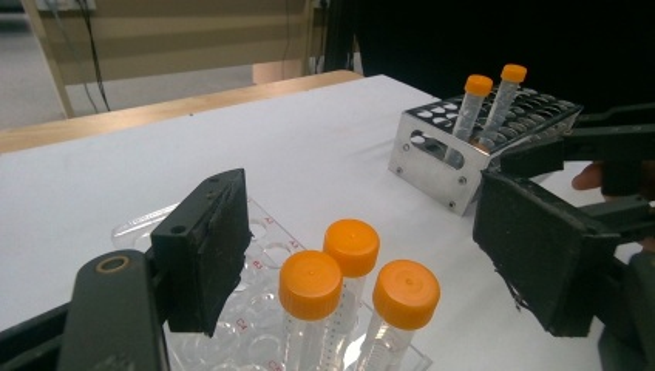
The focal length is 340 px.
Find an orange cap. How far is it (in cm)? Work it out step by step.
Location: (405, 291)
Edges: (390, 324), (420, 264)
Span in the image = √((420 − 390)² + (324 − 264)²) = 67 px
Physical span ≈ 2.2 cm
Depth = focal length × physical span ÷ span in the image = 340 × 2.2 ÷ 67 = 11.2 cm
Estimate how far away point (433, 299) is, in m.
0.11
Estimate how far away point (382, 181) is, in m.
0.37
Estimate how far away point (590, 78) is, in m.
0.87
